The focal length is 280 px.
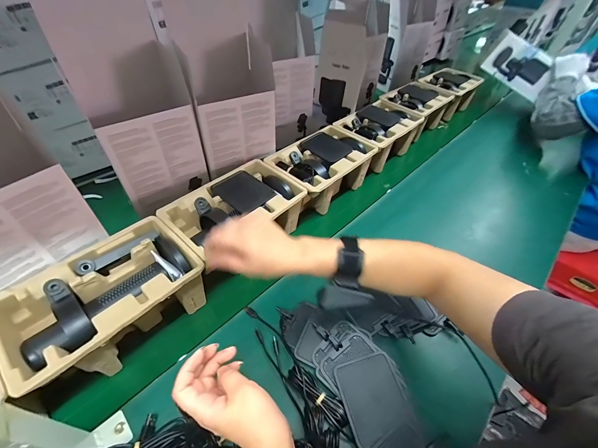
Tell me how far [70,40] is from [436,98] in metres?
0.907

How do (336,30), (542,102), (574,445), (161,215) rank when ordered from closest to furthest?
(574,445) < (161,215) < (336,30) < (542,102)

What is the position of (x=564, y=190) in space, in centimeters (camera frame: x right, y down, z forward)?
(69.8, -8.7, 74.2)

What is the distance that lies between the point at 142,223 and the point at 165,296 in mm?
145

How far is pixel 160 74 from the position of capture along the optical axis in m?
0.514

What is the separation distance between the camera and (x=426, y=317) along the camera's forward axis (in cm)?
44.9

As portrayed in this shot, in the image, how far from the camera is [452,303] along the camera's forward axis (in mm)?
336

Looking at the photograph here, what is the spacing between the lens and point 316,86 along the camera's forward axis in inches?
28.98

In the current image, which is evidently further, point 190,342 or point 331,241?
point 190,342

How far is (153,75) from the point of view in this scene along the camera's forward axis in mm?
510

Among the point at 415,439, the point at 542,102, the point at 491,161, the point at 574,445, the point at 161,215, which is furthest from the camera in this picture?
the point at 491,161

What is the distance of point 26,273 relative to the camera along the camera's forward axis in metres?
0.369

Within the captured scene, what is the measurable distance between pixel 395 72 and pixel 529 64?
0.480 meters

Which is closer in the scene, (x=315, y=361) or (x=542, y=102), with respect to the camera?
(x=315, y=361)

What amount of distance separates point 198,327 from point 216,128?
1.153ft

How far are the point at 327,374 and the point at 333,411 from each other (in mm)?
42

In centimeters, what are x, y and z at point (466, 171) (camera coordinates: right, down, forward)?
(66.7, -21.0, 112.7)

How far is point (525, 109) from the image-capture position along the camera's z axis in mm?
1032

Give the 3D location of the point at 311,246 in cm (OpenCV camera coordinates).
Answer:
(1.6, 2.9, 37.6)

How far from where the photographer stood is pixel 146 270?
0.419 m

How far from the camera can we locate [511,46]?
1.033 m

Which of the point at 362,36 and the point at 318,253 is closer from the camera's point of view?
the point at 318,253

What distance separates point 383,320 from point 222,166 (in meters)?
0.415
